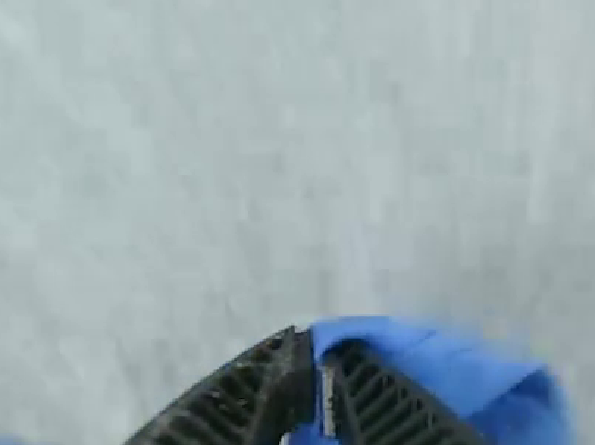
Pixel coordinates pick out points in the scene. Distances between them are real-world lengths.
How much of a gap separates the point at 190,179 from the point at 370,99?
70 millimetres

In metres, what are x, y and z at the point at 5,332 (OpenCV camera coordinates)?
(-0.093, 0.036, 0.222)

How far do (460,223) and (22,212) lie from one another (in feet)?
0.492

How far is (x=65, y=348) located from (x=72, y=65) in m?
0.093

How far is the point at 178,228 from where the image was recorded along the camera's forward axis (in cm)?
23.1

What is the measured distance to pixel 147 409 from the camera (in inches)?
8.89

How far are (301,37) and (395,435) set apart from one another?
0.560 ft

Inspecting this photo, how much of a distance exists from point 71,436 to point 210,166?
100 mm

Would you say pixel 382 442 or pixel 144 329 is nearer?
pixel 382 442

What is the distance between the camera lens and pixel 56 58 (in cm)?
23.1

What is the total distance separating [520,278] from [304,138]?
3.82 inches

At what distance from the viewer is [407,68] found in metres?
0.244

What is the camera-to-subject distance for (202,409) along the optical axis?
107 millimetres

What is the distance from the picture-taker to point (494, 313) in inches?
9.64

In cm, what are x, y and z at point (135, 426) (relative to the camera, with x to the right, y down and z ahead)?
(-5.4, 6.8, 22.5)

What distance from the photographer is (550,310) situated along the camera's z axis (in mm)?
248

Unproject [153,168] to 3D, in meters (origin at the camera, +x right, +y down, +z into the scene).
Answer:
(-0.048, -0.018, 0.231)

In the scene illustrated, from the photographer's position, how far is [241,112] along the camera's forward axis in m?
0.236

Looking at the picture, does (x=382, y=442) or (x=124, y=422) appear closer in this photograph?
(x=382, y=442)

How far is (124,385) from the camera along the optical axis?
0.226 metres
